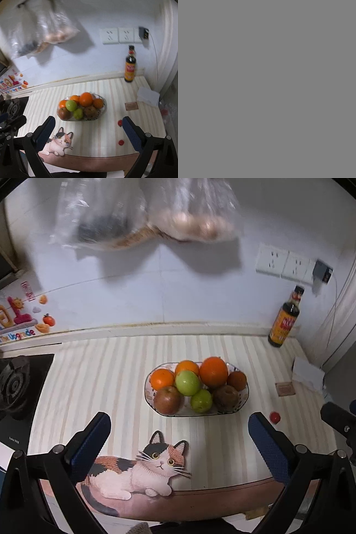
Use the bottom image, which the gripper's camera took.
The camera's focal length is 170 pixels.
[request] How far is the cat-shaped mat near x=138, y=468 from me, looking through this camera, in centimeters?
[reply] Close to 32.0 cm.
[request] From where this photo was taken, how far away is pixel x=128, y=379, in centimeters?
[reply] Roughly 47.2 cm.
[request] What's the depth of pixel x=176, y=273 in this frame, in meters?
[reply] About 0.415 m from the camera.
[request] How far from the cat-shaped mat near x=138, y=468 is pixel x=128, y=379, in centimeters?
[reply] Estimated: 25.0 cm.
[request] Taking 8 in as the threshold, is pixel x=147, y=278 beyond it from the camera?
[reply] Yes
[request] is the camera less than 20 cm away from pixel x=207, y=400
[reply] No
